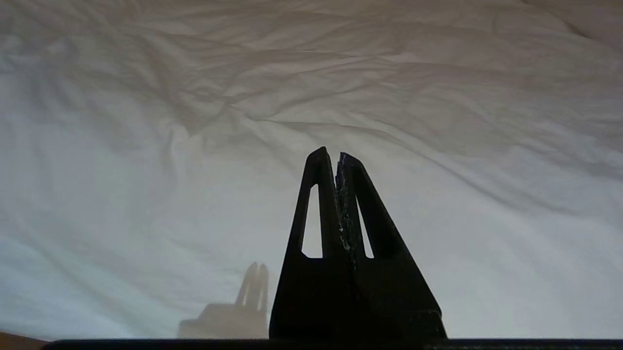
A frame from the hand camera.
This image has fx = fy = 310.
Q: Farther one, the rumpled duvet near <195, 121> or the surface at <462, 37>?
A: I think the surface at <462, 37>.
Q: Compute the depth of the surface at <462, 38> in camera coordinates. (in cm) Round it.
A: I'd say 78 centimeters.
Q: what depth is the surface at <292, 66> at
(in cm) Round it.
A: 60 centimeters.
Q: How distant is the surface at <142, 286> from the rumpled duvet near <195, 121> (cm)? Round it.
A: Best guess: 24 centimeters.
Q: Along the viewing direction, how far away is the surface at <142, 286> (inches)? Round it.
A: The camera is 17 inches from the surface at <142, 286>.
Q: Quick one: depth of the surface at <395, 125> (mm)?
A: Maybe 476 millimeters.
